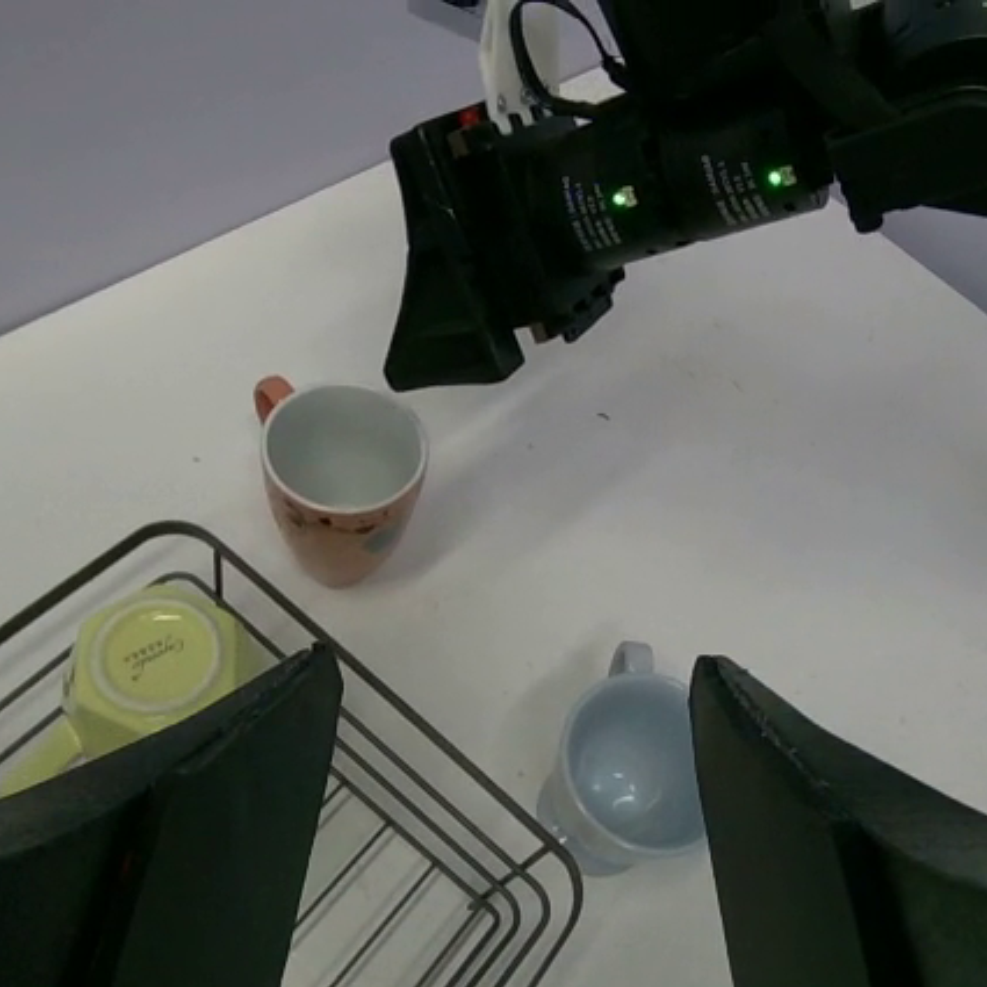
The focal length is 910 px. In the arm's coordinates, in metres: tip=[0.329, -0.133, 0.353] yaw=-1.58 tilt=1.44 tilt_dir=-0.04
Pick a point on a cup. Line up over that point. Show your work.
Cup: at (342, 447)
Where the gripper would land: (389, 967)
Gap right in the image ≈ -0.055 m
Gap up in the image ≈ 0.248 m
Image right, in the arm's axes = (cos(yaw), sin(yaw)) = (cos(-1.58), sin(-1.58)) = (-0.009, -1.000)
Image up, in the arm's axes = (-sin(yaw), cos(yaw)) = (1.000, -0.009)
Move = gap right × image right + gap up × image up = -0.055 × (-0.009, -1.000) + 0.248 × (1.000, -0.009) = (0.248, 0.053) m
Target = tip + move = (0.329, -0.133) + (0.248, 0.053) = (0.577, -0.080) m
Distance to move = √(0.248² + 0.053²) = 0.254 m
Lined up already (within 0.02 m)? 0.254 ≥ 0.02, so no
